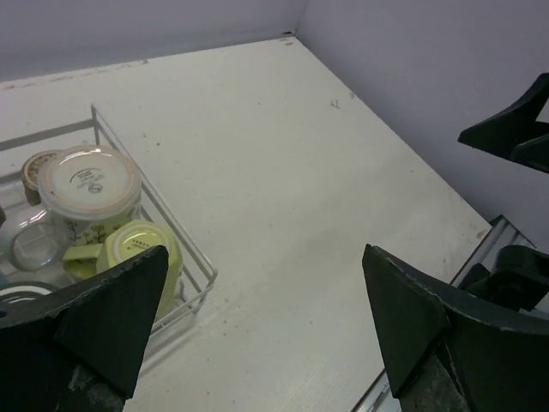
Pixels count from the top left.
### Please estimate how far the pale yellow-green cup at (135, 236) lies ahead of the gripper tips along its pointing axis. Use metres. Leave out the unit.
0.101

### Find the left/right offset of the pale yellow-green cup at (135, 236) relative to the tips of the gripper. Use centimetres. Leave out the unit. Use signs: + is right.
-12.0

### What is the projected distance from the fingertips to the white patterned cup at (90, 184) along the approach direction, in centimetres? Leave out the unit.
14.1

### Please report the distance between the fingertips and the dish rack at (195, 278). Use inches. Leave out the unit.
13.1

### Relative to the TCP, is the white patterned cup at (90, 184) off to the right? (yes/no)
no

